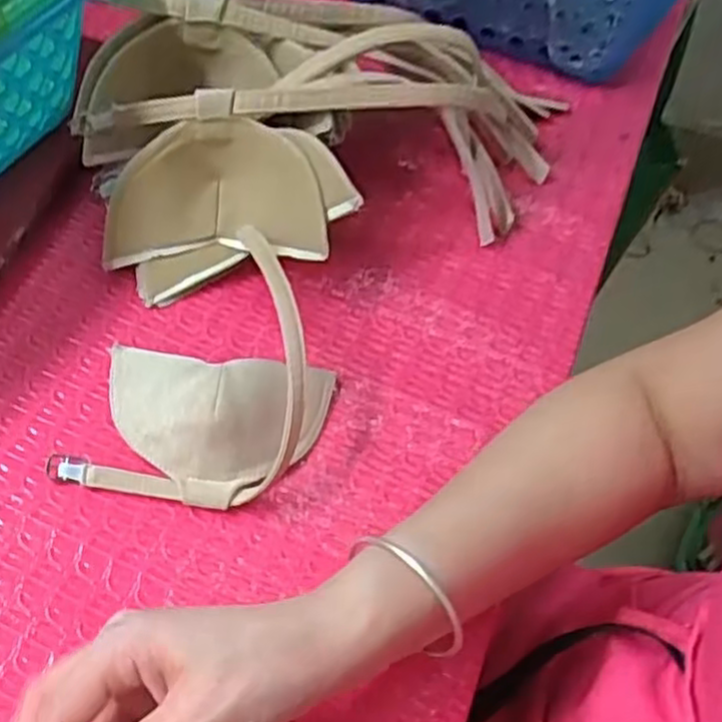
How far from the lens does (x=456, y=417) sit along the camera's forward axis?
423 mm

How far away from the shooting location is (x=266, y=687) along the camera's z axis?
22.2cm

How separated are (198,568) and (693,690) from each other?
20.3 centimetres

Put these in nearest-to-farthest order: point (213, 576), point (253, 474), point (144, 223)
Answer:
point (213, 576)
point (253, 474)
point (144, 223)

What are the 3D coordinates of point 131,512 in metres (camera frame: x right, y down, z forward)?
(-0.113, 0.073, 0.344)

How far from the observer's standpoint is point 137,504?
0.348 meters

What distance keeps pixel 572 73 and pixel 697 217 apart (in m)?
1.336

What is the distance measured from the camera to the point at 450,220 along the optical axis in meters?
0.520

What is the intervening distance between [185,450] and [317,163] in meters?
0.168

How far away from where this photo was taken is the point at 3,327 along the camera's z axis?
402mm

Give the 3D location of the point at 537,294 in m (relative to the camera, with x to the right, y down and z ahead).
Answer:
(0.096, -0.031, 0.495)

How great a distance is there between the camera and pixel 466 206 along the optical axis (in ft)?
1.739

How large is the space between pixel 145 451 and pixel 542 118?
374mm

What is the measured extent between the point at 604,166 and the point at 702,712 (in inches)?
15.10

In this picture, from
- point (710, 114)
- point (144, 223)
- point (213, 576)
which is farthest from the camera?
point (710, 114)

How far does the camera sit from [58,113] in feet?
1.554

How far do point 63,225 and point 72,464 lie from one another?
0.179 meters

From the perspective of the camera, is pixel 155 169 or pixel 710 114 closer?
pixel 155 169

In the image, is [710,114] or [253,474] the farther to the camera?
[710,114]

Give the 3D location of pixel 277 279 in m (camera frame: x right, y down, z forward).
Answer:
(-0.044, -0.036, 0.382)

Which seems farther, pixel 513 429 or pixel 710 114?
pixel 710 114

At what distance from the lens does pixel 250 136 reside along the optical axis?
0.443 m

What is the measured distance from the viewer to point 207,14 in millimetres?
449
